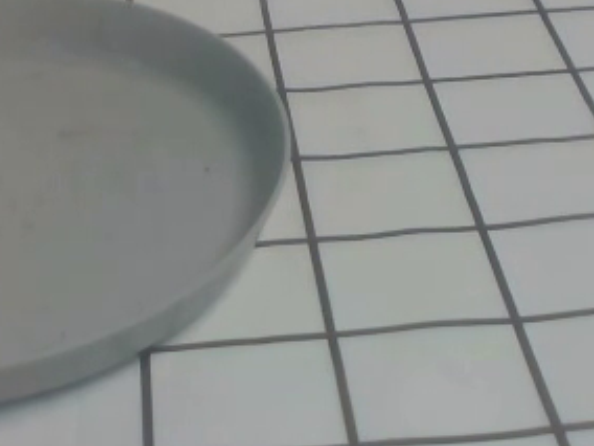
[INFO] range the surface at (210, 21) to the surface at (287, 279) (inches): 5.9
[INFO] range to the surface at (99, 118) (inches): 16.1
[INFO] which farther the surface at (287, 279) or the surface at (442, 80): surface at (442, 80)
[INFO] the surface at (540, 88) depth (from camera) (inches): 16.9
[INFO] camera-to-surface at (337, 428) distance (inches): 12.0
